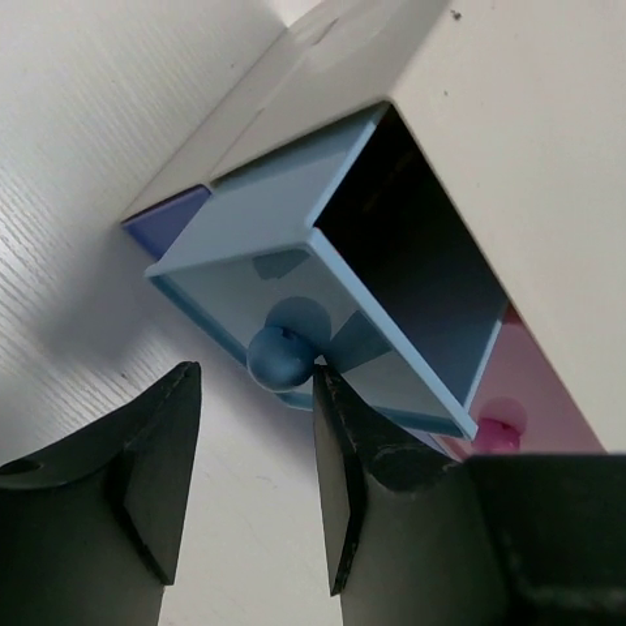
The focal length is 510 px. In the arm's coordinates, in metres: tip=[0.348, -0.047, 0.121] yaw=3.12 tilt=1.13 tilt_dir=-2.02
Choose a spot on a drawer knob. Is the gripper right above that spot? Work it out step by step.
Drawer knob: at (283, 355)
Spot straight below the gripper: (254, 375)
Error right in the picture ≈ 0.000 m
Error up in the picture ≈ 0.006 m
Picture right, in the arm's axes = (cos(yaw), sin(yaw)) = (cos(3.12), sin(3.12)) = (-1.000, 0.022)
Picture up, in the arm's axes = (-sin(yaw), cos(yaw)) = (-0.022, -1.000)
Move = error right × picture right + error up × picture up = 0.000 × (-1.000, 0.022) + 0.006 × (-0.022, -1.000) = (0.000, -0.006) m
Goal = tip + move = (0.348, -0.047) + (0.000, -0.006) = (0.348, -0.053) m
Distance to move = √(0.000² + (-0.006)²) = 0.006 m
Lined up (within 0.02 m)? 0.006 < 0.02, so yes
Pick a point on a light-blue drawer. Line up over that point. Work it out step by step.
Light-blue drawer: at (257, 215)
Spot straight below the gripper: (254, 375)
Error right in the picture ≈ -0.015 m
Error up in the picture ≈ 0.041 m
Picture right, in the arm's axes = (cos(yaw), sin(yaw)) = (cos(3.12), sin(3.12)) = (-1.000, 0.022)
Picture up, in the arm's axes = (-sin(yaw), cos(yaw)) = (-0.022, -1.000)
Move = error right × picture right + error up × picture up = -0.015 × (-1.000, 0.022) + 0.041 × (-0.022, -1.000) = (0.014, -0.041) m
Goal = tip + move = (0.348, -0.047) + (0.014, -0.041) = (0.362, -0.088) m
Distance to move = √(0.014² + (-0.041)²) = 0.043 m
Lined up before the move (within 0.02 m)? 0.043 ≥ 0.02, so no
